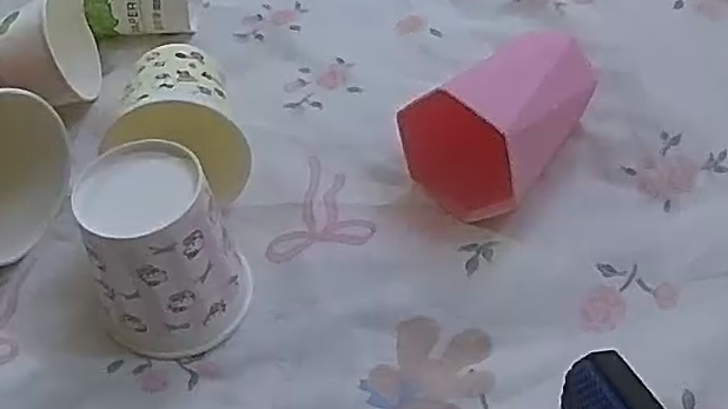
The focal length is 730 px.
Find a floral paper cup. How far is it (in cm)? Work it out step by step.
Location: (178, 90)
Opposite edges: (126, 88), (250, 145)
Span in the image = √((250 - 126)² + (145 - 88)²) = 136 px
Actual span ≈ 6.3 cm
Distance = focal length × actual span / span in the image = 730 × 6.3 / 136 = 33.8 cm
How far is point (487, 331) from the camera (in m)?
0.281
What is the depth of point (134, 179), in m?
0.283
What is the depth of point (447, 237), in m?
0.321
